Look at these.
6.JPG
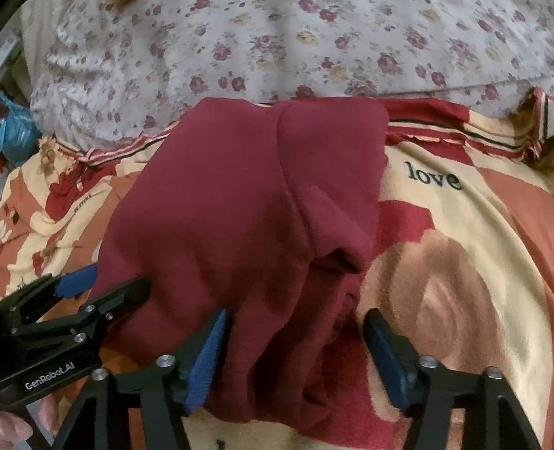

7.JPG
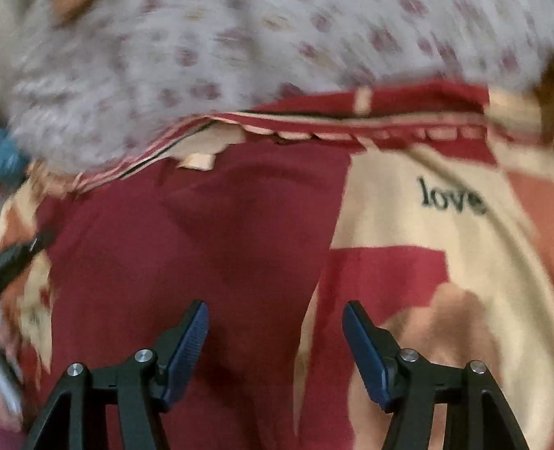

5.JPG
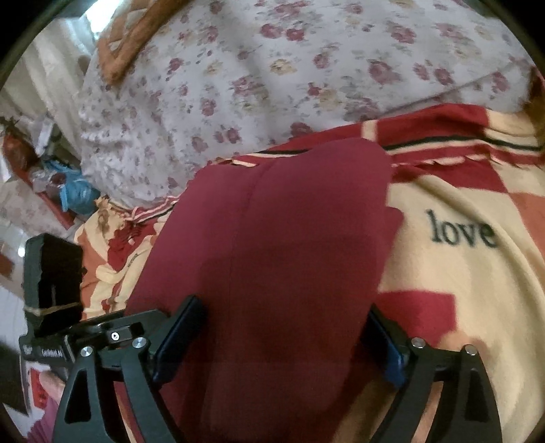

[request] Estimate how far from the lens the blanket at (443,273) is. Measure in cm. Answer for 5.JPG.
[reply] 9.2 centimetres
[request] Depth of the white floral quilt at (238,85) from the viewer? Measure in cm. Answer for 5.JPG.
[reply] 20.3 centimetres
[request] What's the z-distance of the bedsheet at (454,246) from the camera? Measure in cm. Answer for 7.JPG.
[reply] 13.3 centimetres
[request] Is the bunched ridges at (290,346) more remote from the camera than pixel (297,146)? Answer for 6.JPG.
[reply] Nope
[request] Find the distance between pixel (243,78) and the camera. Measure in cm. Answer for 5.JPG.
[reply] 19.5 centimetres
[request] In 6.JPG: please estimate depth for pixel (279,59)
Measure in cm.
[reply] 26.5 centimetres
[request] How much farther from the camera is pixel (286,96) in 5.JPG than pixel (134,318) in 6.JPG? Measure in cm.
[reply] 6.1 centimetres
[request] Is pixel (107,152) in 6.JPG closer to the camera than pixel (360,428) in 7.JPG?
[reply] Nope
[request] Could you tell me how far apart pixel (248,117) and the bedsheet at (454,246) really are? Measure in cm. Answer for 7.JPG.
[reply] 22.2 centimetres
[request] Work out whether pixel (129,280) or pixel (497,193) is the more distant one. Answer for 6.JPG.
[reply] Pixel (497,193)
